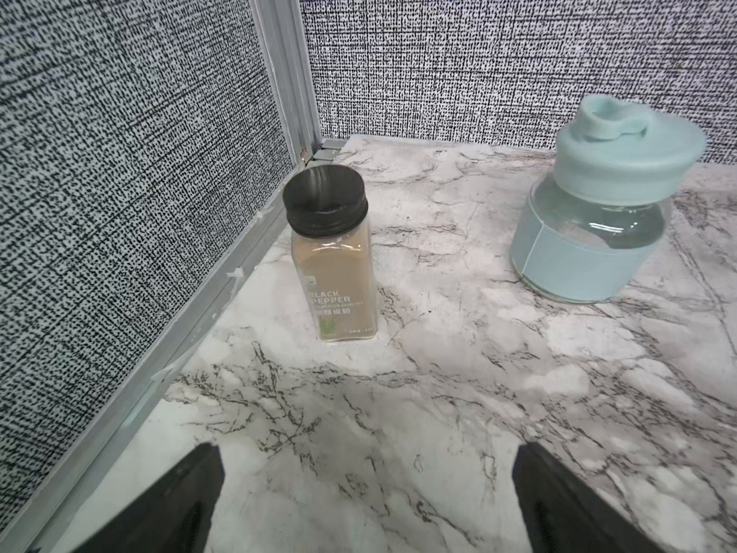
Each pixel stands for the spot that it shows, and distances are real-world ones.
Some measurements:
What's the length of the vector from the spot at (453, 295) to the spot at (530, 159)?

Approximately 21.5 cm.

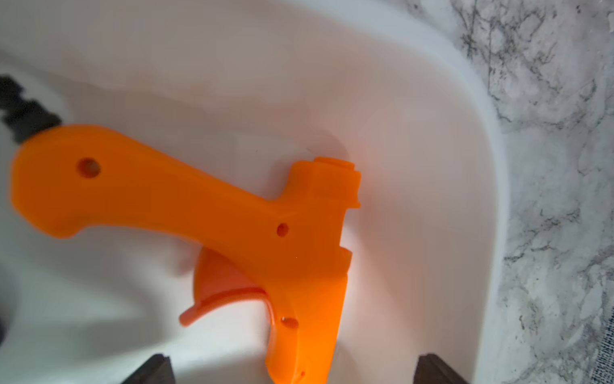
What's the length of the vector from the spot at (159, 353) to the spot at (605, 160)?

Approximately 37.0 cm.

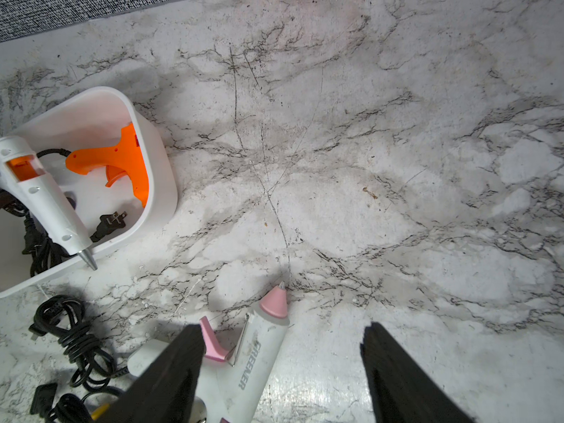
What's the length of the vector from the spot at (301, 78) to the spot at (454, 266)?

Approximately 26.0 cm.

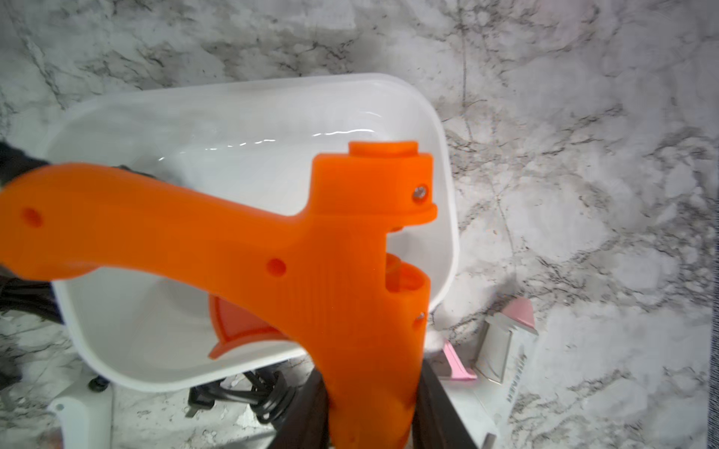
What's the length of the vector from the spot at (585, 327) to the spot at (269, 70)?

Approximately 41.8 cm.

